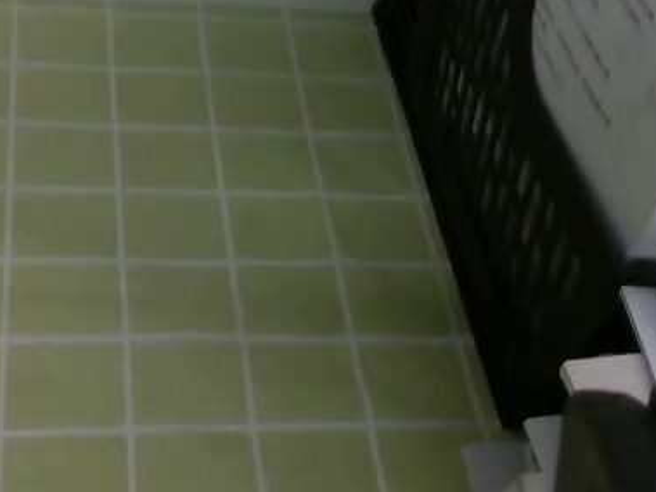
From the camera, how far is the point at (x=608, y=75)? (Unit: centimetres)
approximately 38.8 cm
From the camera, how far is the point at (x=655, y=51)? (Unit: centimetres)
approximately 36.1 cm
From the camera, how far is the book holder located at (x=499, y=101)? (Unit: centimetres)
approximately 46.4 cm
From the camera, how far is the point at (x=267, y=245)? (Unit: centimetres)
approximately 49.2 cm
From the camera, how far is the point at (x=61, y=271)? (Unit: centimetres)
approximately 45.7 cm
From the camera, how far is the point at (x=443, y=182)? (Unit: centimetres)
approximately 52.1 cm
